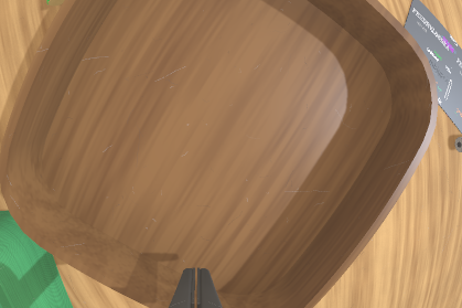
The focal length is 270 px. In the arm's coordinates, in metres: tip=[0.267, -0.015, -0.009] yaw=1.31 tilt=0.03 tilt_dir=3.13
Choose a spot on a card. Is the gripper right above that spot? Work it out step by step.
Card: pixel (445, 64)
Going straight down, the gripper lands at: (197, 255)
Error right in the image ≈ 0.158 m
Error up in the image ≈ 0.126 m
Image right, in the arm's axes = (cos(yaw), sin(yaw)) = (cos(1.31), sin(1.31)) = (0.258, 0.966)
Image up, in the arm's axes = (-sin(yaw), cos(yaw)) = (-0.966, 0.258)
Move = error right × image right + error up × image up = 0.158 × (0.258, 0.966) + 0.126 × (-0.966, 0.258) = (-0.081, 0.185) m
New position = tip + move = (0.267, -0.015) + (-0.081, 0.185) = (0.186, 0.170) m
Distance to move = √((-0.081)² + 0.185²) = 0.202 m
Lined up (within 0.02 m)? 0.202 ≥ 0.02, so no
